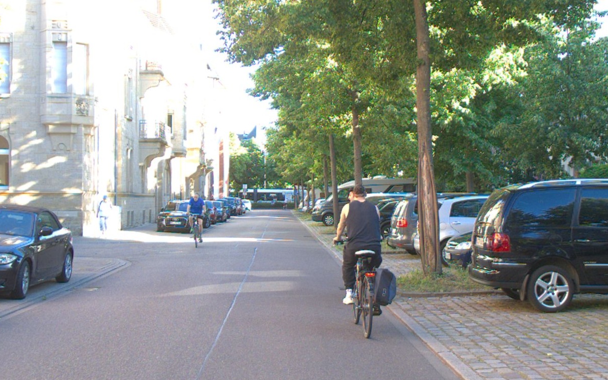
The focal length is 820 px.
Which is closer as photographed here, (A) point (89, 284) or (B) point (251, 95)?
(A) point (89, 284)

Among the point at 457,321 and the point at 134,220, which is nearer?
the point at 457,321

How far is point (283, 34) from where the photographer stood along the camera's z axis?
13.9m

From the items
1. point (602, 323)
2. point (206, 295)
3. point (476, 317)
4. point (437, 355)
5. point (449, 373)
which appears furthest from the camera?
point (206, 295)

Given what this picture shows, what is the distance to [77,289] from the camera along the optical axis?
14.7 meters

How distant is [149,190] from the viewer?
48.0 metres

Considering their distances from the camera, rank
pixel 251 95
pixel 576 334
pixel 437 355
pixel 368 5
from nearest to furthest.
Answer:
pixel 437 355 → pixel 576 334 → pixel 368 5 → pixel 251 95

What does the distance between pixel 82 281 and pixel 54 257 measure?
142 centimetres

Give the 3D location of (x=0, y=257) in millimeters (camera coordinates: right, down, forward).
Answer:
(-4756, 1006, 12797)

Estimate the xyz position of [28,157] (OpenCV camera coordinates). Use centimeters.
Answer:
(-1100, -123, 3257)

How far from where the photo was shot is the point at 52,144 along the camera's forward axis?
32.6m

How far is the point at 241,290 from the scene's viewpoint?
568 inches

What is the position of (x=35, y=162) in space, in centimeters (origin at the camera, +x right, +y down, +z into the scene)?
(-1070, -107, 3261)

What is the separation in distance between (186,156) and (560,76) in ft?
115

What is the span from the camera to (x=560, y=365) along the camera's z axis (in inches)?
299

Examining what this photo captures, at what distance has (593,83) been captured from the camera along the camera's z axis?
876 inches

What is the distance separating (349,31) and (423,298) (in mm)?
6016

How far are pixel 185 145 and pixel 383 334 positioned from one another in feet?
154

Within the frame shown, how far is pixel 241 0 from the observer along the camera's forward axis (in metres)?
13.2

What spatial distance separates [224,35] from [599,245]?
6.67 metres

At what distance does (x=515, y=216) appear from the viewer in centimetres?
1148

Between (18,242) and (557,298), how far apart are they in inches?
328

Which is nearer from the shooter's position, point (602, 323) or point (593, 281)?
point (602, 323)
